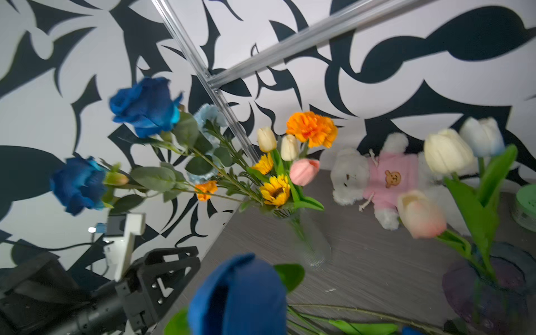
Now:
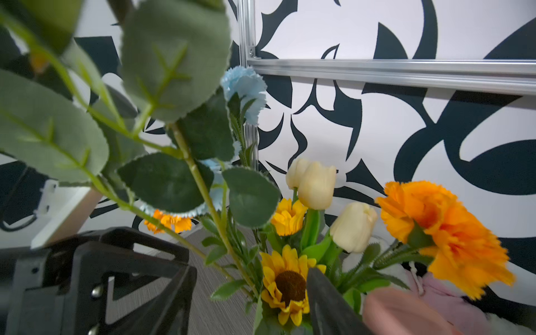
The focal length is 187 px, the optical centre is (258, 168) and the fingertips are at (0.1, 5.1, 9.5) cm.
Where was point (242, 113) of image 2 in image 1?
[215, 125]
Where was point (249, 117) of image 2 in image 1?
[221, 123]
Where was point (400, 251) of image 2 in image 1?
[305, 146]
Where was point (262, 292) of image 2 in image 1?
[264, 201]
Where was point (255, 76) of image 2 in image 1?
[212, 108]
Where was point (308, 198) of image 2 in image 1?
[263, 147]
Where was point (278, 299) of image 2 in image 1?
[273, 200]
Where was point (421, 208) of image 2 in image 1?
[296, 124]
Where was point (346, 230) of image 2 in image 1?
[284, 152]
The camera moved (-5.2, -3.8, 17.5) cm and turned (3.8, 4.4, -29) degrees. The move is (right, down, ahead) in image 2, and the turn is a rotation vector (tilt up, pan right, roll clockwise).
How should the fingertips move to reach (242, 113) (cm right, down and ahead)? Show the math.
Same point in image 1: (215, 125)
Lens distortion: small, but non-square pixels can throw off triangulation
Depth by eye ≈ 17.5 cm
Right of the camera ≈ -1.4 cm
Down from the camera ≈ -4.8 cm
Offset = (right, down, depth) − fingertips = (-1.4, -4.8, 17.5) − (0.1, 5.1, 9.5) = (-1.5, -9.9, 8.0) cm
Between the fingers? no
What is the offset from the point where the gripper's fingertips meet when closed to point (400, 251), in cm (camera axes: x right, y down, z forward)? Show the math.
Same point in image 1: (305, 146)
Lens distortion: small
With the camera's turn undone = (305, 146) rotated by (-3.8, -4.4, 29) degrees = (292, 180)
Shift in x = 292 − 400 = -108 px
Pixels from centre = 292 − 258 = 34 px
Depth = (focal length × move right − pixels from centre × move ahead) ÷ shift = (187 × (-5.2) − 34 × 17.5) ÷ (-108) = (-972.4 − 595) ÷ (-108) = -1567.4 ÷ (-108) = 14.5 cm
Right of the camera ≈ 11.1 cm
Down from the camera ≈ 6.0 cm
Offset = (right, down, depth) − fingertips = (11.1, 6.0, 14.5) − (0.1, 5.1, 9.5) = (11.0, 0.9, 5.0) cm
Between the fingers? no
